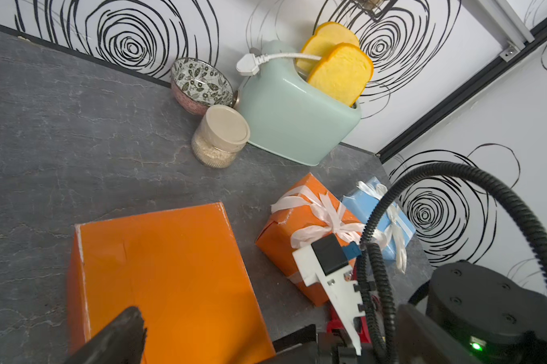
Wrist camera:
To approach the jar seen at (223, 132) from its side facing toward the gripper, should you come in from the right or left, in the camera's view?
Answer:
right
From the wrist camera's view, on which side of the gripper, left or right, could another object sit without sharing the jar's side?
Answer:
right
